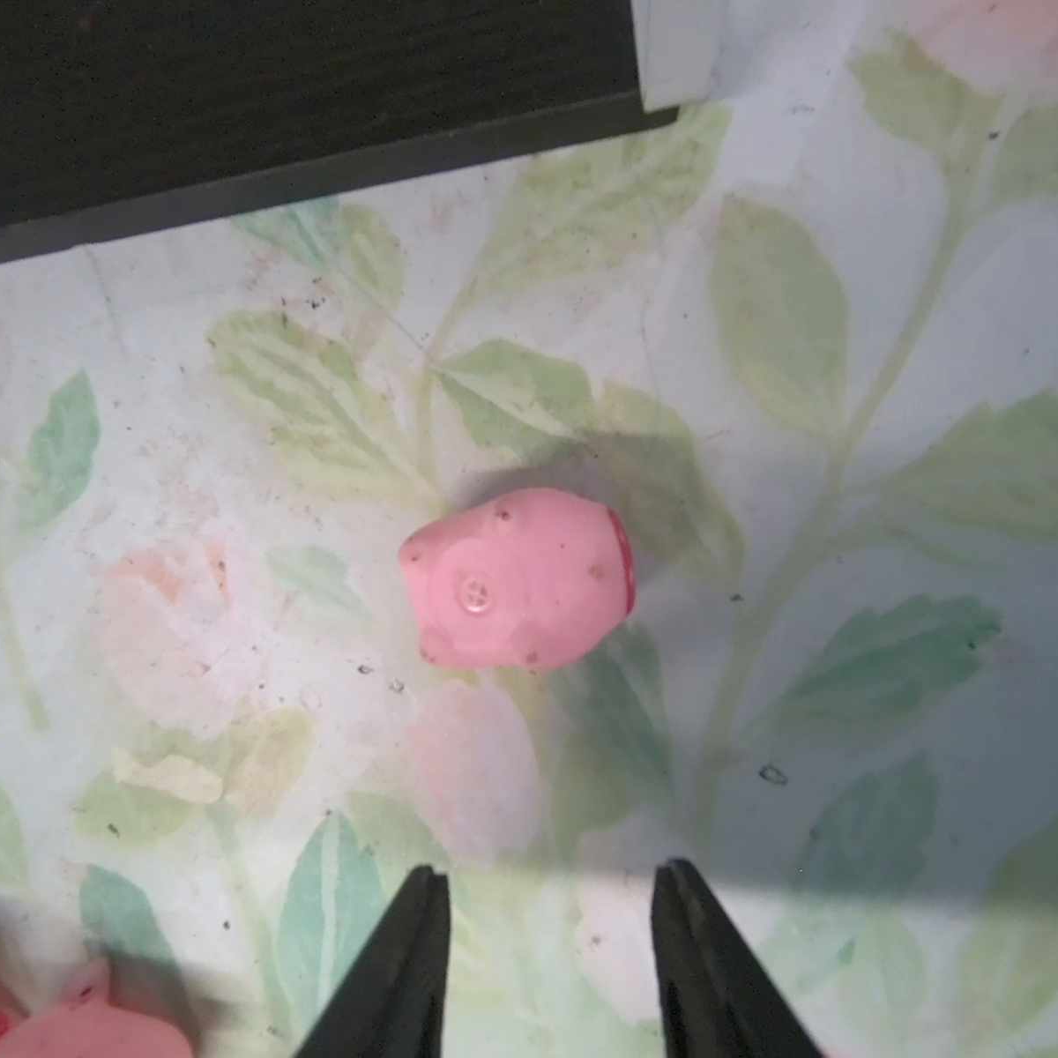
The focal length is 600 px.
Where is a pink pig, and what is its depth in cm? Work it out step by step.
Position in the image: (518, 575)
Edges: (414, 609), (631, 556)
Apparent span = √((631 - 414)² + (609 - 556)²) = 223 px
True span ≈ 4.1 cm
Distance = focal length × true span / apparent span = 600 × 4.1 / 223 = 11.0 cm
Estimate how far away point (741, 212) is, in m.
0.123
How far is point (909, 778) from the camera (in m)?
0.123
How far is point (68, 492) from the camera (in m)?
0.145
